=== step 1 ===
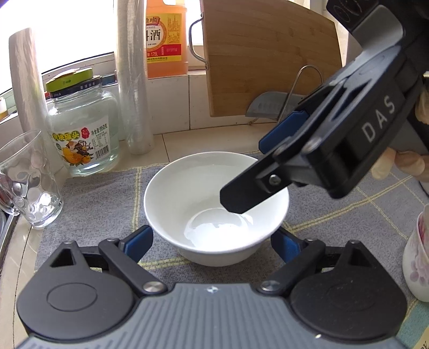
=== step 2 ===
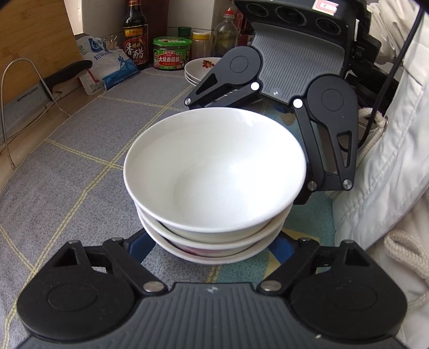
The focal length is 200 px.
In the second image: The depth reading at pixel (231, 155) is 15.9 centimeters.
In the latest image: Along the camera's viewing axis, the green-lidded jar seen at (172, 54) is 42.1 centimeters out.
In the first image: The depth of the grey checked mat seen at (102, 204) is 20.8 centimeters.
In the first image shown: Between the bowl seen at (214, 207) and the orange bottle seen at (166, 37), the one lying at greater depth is the orange bottle.
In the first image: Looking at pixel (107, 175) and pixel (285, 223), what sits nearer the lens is pixel (285, 223).
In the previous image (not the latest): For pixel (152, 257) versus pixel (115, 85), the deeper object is pixel (115, 85).
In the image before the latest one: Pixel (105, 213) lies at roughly 19.9 centimeters from the camera.
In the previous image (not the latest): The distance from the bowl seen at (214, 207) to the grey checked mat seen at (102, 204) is 13.2 centimeters.
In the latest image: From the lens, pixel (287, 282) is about 6.1 centimeters away.
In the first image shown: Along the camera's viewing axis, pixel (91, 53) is 34.2 centimeters out.
